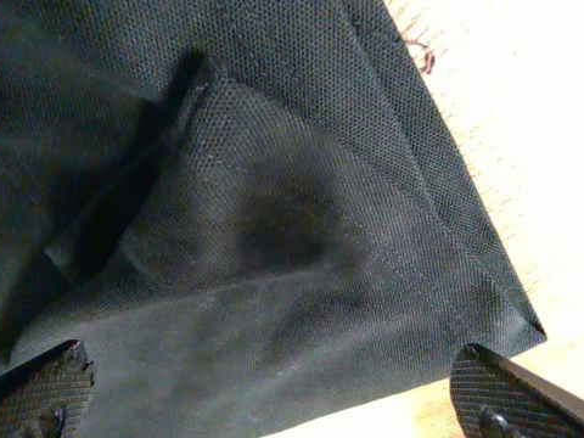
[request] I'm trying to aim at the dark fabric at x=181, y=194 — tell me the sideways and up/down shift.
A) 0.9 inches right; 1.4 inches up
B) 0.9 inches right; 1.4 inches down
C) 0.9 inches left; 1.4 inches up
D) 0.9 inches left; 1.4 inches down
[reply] C
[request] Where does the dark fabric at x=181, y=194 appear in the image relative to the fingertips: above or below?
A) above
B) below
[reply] A
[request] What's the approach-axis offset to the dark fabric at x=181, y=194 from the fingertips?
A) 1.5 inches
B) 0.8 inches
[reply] B
